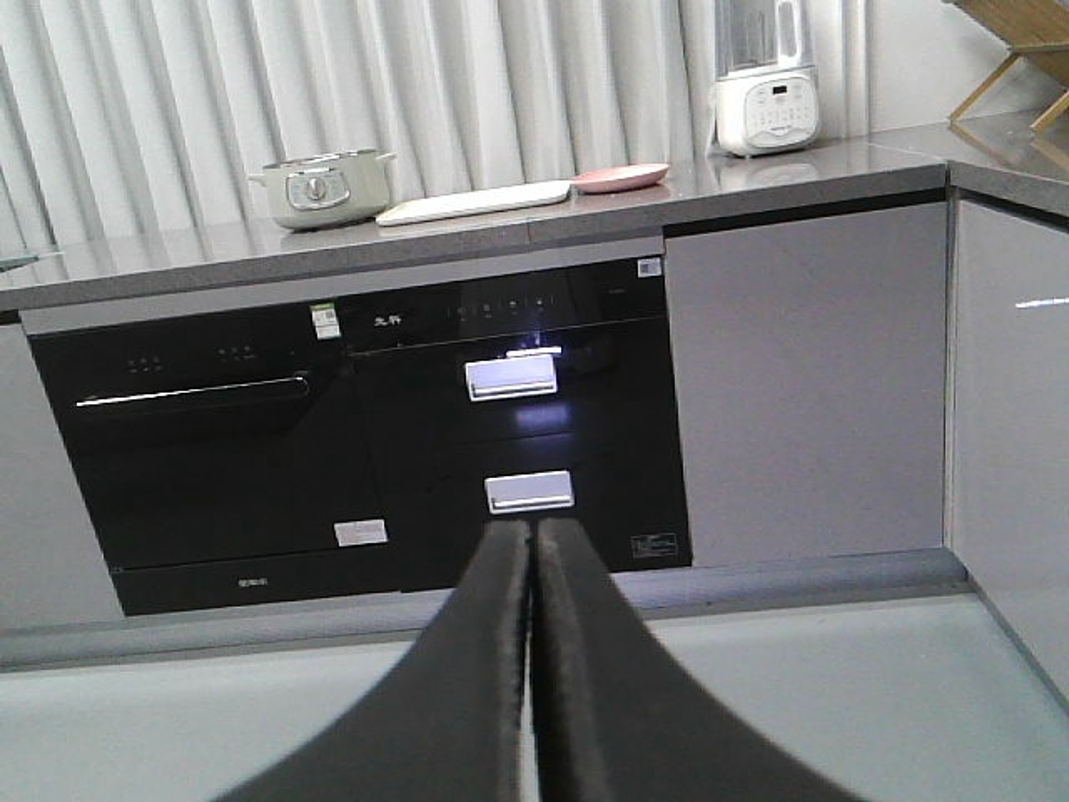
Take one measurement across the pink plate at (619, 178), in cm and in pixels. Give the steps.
Actual size ~ 17.5 cm
Endpoints: (573, 184), (665, 173)
Apparent size = sqrt((665 - 573)**2 + (184 - 173)**2) = 93 px
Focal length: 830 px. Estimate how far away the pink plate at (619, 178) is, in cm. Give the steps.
Distance from the camera = focal length * actual size / apparent size = 830 * 17.5 / 93 = 156.2 cm
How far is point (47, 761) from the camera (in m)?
1.52
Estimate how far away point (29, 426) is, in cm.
160.7
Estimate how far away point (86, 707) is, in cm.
165.2
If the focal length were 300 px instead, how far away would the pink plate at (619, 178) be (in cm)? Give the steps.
Distance from the camera = focal length * actual size / apparent size = 300 * 17.5 / 93 = 56.5 cm
